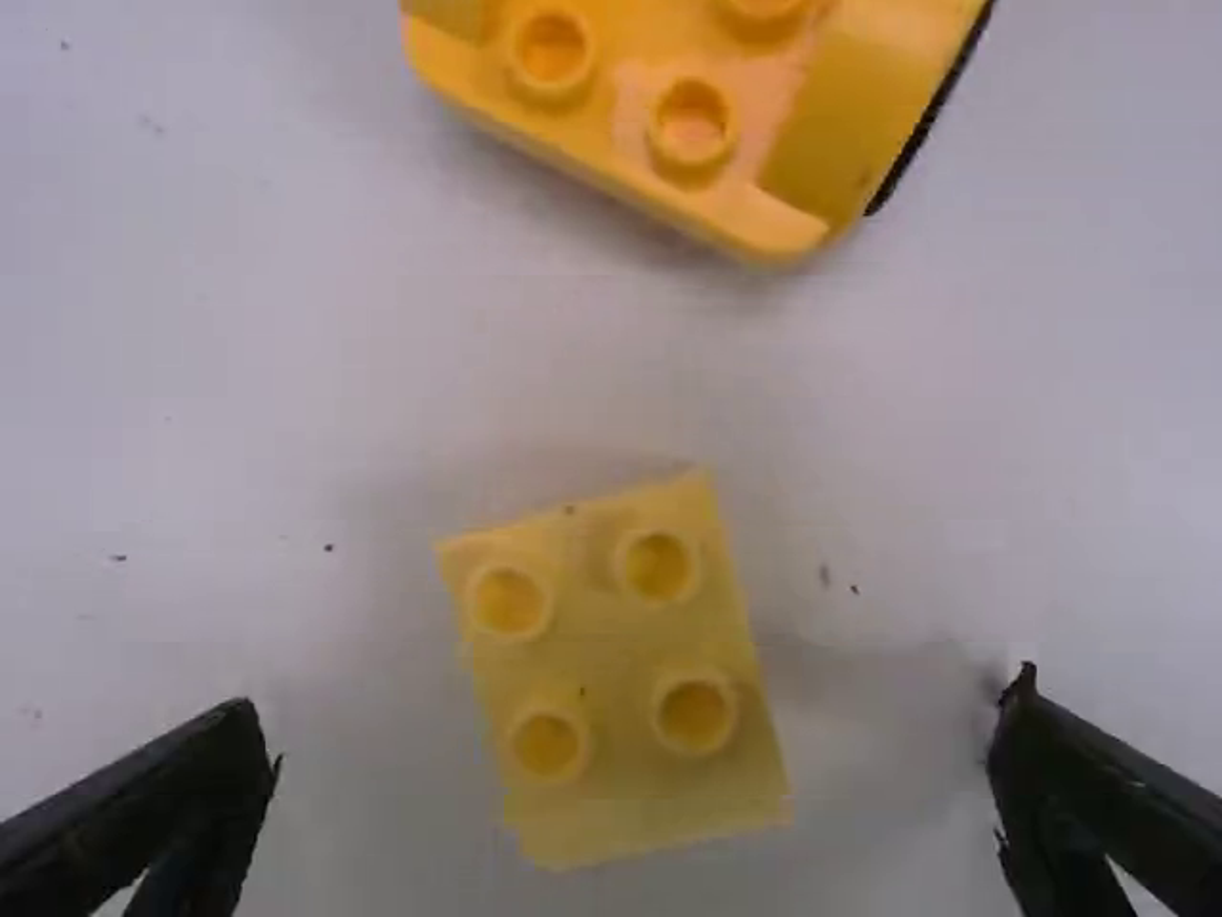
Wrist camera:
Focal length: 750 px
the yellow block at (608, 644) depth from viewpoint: 3.3 inches.
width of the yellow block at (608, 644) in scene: 1.2 inches.
